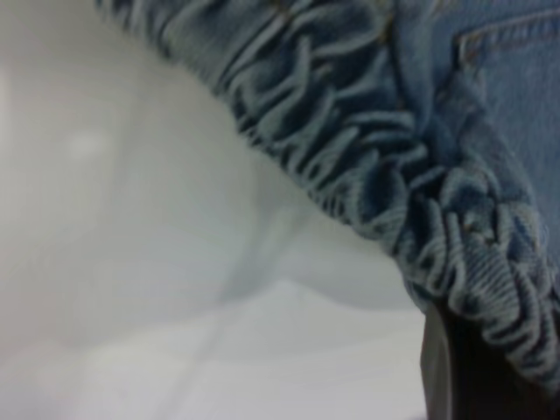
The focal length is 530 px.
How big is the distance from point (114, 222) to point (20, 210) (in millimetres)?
34

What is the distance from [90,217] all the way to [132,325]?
0.052 m

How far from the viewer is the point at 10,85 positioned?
184mm

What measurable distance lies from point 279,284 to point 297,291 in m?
0.011

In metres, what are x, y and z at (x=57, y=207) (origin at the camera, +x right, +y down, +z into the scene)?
(-0.086, -0.003, 0.204)

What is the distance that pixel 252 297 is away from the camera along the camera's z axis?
254mm

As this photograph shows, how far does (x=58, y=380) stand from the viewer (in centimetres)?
22.6

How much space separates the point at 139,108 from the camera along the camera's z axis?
0.207 meters

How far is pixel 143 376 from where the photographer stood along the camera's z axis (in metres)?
0.243

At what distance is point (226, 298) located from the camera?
24.8cm

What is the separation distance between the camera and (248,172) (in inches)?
9.18

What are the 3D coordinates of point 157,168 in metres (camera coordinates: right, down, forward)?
(-0.052, -0.019, 0.217)

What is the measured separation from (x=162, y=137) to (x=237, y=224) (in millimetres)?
51

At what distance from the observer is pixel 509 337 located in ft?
0.361

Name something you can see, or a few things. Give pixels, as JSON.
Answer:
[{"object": "gathered elastic waistband", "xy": [367, 148]}]

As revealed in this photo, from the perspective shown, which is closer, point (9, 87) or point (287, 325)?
point (9, 87)
